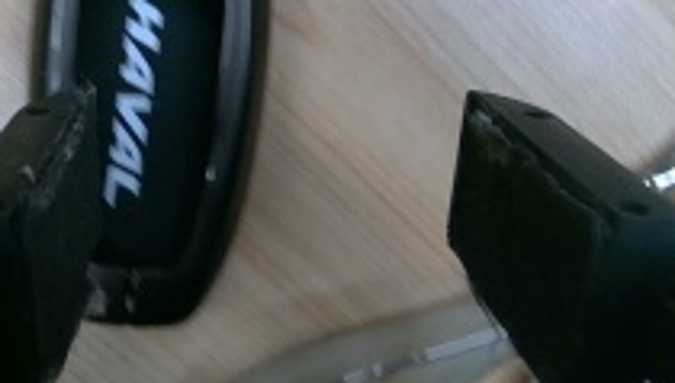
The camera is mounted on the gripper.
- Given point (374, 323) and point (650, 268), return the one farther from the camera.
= point (374, 323)
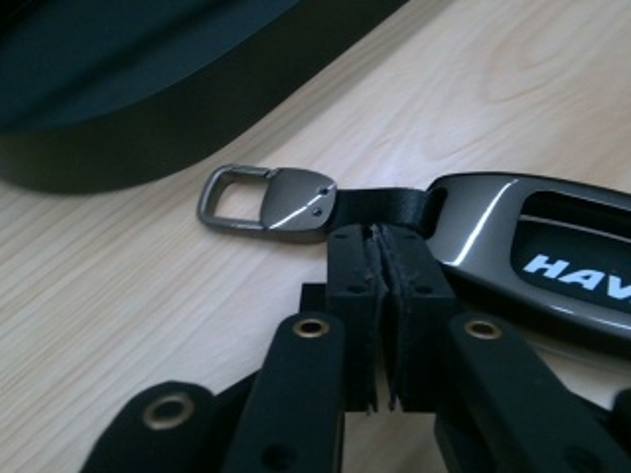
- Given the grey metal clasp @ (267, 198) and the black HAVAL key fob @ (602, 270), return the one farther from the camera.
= grey metal clasp
